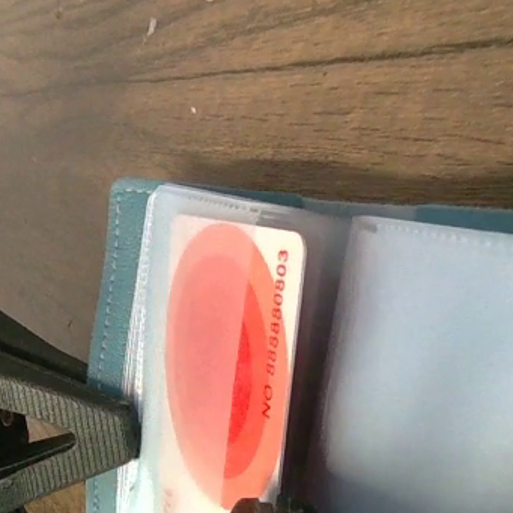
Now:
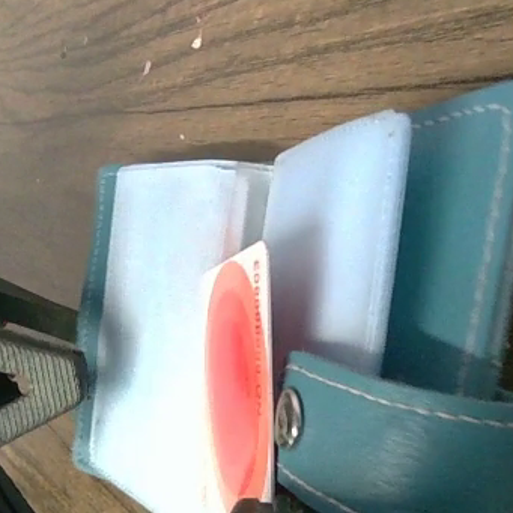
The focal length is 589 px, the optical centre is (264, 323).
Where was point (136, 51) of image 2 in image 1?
[139, 7]
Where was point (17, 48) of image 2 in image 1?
[10, 10]
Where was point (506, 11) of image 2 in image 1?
out of view
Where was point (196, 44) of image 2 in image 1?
out of view
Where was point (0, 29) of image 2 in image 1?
out of view
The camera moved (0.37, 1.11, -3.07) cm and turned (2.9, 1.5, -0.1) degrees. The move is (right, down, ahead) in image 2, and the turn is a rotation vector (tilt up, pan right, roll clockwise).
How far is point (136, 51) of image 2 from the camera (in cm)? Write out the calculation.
In image 1: (139, 7)
Lens distortion: small
Without the rotation = (139, 7) rotated by (-2.9, -1.5, 0.1) degrees = (127, 42)
Shift in x = 127 − 136 = -9 px, too small to triangulate
Depth ≈ 22.3 cm
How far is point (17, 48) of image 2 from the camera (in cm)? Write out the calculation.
In image 1: (10, 10)
Lens distortion: small
Without the rotation = (10, 10) rotated by (-2.9, -1.5, 0.1) degrees = (-1, 43)
Shift in x = -1 − 17 = -18 px
Pixels from centre = -1 − 264 = -265 px
Depth = (focal length × move right − pixels from centre × move ahead) ÷ shift = (589 × 0.37 − (-265) × (-3.07)) ÷ (-18) = (217.93 − 813.55) ÷ (-18) = -595.62 ÷ (-18) = 33.1 cm
